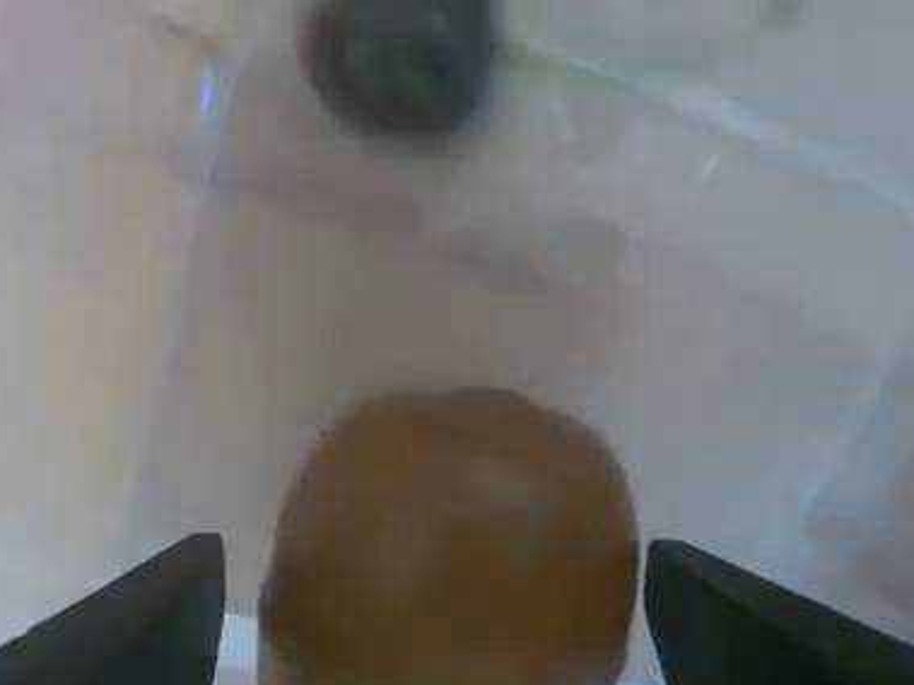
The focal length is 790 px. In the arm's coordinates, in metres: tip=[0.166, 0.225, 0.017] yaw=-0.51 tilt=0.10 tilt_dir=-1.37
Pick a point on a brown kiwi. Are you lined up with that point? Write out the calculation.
Brown kiwi: pixel (447, 616)
Spot straight below the gripper: (449, 568)
Error right in the picture ~ -0.003 m
Error up in the picture ~ 0.003 m
Picture right, in the arm's axes = (cos(yaw), sin(yaw)) = (cos(-0.51), sin(-0.51)) = (0.873, -0.488)
Picture up, in the arm's axes = (-sin(yaw), cos(yaw)) = (0.488, 0.873)
Move = error right * picture right + error up * picture up = -0.003 * (0.873, -0.488) + 0.003 * (0.488, 0.873) = (-0.001, 0.004) m
Target = tip + move = (0.166, 0.225) + (-0.001, 0.004) = (0.165, 0.229) m
Length of the move = sqrt((-0.001)**2 + 0.004**2) = 0.004 m
Lined up (within 0.02 m)? 0.004 < 0.02, so yes
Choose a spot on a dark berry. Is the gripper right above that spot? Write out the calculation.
Dark berry: pixel (387, 59)
Spot straight below the gripper: (449, 568)
Error right in the picture ~ -0.007 m
Error up in the picture ~ 0.065 m
Picture right, in the arm's axes = (cos(yaw), sin(yaw)) = (cos(-0.51), sin(-0.51)) = (0.873, -0.488)
Picture up, in the arm's axes = (-sin(yaw), cos(yaw)) = (0.488, 0.873)
Move = error right * picture right + error up * picture up = -0.007 * (0.873, -0.488) + 0.065 * (0.488, 0.873) = (0.026, 0.060) m
Target = tip + move = (0.166, 0.225) + (0.026, 0.060) = (0.192, 0.285) m
Length of the move = sqrt(0.026**2 + 0.060**2) = 0.065 m
Lined up (within 0.02 m)? 0.065 >= 0.02, so no
